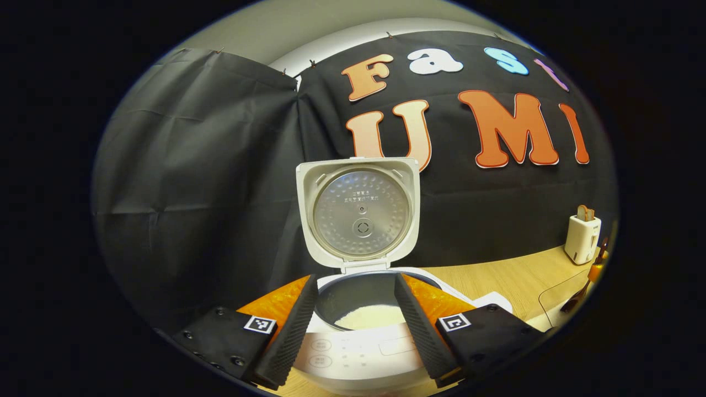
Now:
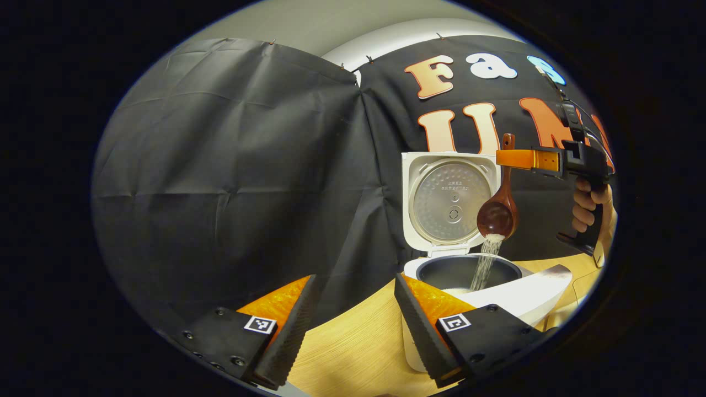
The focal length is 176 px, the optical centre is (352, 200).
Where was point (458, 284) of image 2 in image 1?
[385, 300]
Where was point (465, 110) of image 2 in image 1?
[395, 110]
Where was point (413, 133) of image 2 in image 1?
[342, 138]
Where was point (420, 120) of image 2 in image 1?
[348, 124]
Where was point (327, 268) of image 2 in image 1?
[262, 282]
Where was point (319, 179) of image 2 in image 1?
[243, 192]
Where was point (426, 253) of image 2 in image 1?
[339, 270]
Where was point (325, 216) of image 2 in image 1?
[252, 231]
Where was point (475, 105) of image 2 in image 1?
[406, 103]
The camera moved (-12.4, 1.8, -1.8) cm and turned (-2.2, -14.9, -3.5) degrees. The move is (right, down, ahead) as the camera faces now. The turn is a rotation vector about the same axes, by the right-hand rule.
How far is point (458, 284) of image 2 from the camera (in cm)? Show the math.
Match in image 1: (385, 300)
Lens distortion: too large to triangulate
Depth ~ 34.8 cm
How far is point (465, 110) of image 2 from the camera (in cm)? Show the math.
Match in image 1: (395, 110)
Lens distortion: too large to triangulate
Depth ~ 51.0 cm
